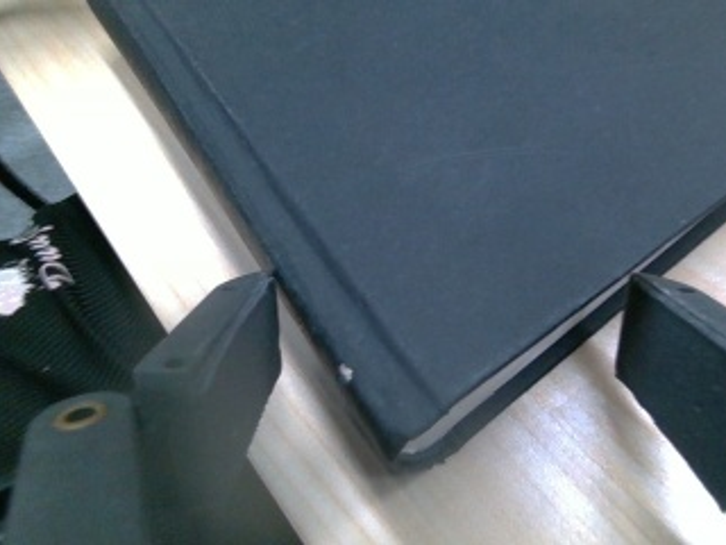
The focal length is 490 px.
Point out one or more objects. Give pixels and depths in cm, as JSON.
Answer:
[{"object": "black book", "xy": [516, 146], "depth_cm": 10.9}]

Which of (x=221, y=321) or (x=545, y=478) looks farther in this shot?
(x=545, y=478)

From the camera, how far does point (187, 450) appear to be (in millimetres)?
66

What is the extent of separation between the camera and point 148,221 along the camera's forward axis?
0.509 feet

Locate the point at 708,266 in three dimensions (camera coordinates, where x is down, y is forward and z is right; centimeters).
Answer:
(-0.1, 9.9, 7.4)

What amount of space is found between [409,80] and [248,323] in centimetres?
7.7

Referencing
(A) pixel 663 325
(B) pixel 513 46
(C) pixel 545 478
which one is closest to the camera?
(A) pixel 663 325

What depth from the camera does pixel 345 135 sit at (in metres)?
0.11

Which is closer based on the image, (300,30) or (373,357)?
(373,357)

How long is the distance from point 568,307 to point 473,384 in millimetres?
23

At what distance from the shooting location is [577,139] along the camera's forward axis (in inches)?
4.30

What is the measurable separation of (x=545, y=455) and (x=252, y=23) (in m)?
0.14

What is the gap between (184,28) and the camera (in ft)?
0.46

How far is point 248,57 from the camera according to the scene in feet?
0.43

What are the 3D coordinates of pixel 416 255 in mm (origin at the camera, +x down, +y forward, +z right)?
(-3, 95, 10)

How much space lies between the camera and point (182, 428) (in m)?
0.07

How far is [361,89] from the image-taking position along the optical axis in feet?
0.40

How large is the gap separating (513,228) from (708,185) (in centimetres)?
4.4
